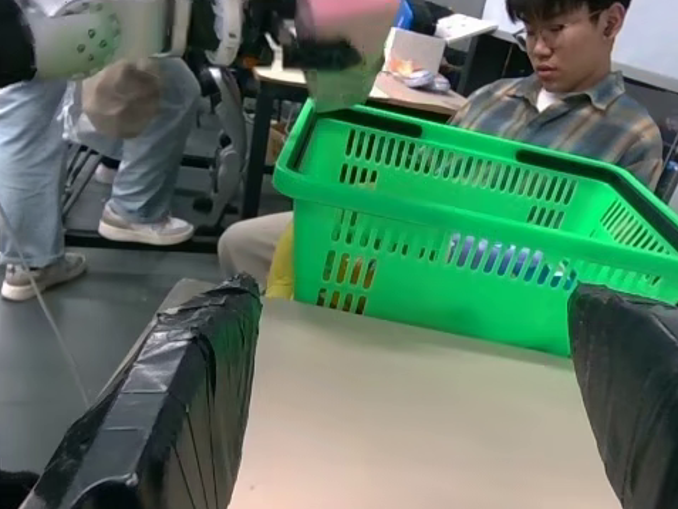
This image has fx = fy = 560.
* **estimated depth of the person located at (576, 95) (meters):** 0.973
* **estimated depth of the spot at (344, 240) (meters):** 0.484
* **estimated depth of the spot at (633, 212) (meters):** 0.635
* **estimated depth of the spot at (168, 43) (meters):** 0.387
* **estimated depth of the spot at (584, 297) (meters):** 0.095
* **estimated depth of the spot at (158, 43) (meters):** 0.381
